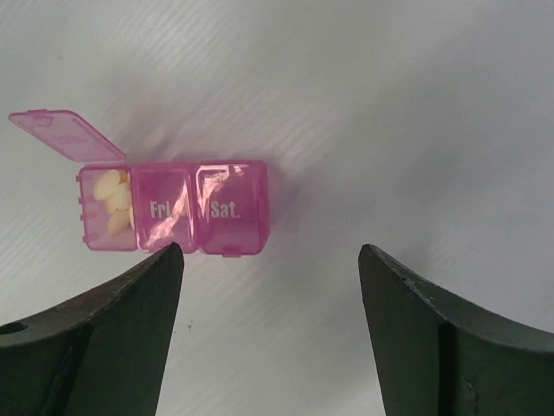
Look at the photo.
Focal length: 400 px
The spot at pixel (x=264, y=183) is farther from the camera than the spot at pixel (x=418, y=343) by 8 centimetres.
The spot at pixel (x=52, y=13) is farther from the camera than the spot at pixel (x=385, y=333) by 8 centimetres.
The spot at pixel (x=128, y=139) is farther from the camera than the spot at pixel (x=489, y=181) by 3 centimetres.
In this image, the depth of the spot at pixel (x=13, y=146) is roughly 21 centimetres.
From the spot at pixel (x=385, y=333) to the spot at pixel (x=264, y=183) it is 8 centimetres.
